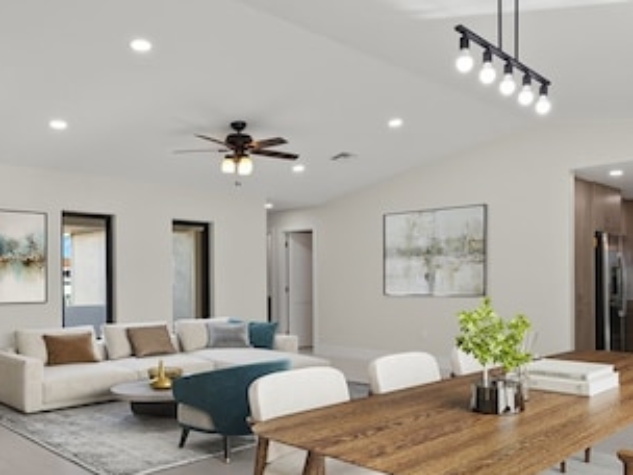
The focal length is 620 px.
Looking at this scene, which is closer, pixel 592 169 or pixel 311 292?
pixel 592 169

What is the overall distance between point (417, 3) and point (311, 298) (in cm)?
738

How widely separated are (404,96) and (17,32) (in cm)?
340

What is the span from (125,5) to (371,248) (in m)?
5.58

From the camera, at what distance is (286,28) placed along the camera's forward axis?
4.79 metres

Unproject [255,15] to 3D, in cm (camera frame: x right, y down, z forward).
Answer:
(-41, -153, 456)

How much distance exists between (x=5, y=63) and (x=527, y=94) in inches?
149

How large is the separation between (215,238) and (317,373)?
20.6 feet

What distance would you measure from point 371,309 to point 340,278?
80 centimetres

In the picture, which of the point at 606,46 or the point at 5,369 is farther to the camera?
the point at 5,369

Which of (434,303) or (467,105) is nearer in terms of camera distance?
(467,105)

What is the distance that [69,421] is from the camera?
5389 mm

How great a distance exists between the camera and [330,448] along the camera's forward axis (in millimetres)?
1858

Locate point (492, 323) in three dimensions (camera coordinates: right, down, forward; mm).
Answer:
(682, 337, 2340)

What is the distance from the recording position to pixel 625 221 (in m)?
8.82

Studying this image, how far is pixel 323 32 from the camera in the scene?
15.0 ft

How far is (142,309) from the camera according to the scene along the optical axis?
8.01 meters

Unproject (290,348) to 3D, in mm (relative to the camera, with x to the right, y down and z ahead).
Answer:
(-297, 1372, 7513)

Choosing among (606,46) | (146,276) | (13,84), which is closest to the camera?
(606,46)

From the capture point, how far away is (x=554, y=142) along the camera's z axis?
709cm

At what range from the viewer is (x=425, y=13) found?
4032 mm

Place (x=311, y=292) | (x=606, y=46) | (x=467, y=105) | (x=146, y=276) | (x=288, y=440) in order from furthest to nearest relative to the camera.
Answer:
(x=311, y=292) > (x=146, y=276) > (x=467, y=105) > (x=606, y=46) > (x=288, y=440)

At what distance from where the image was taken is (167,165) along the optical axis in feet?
25.0
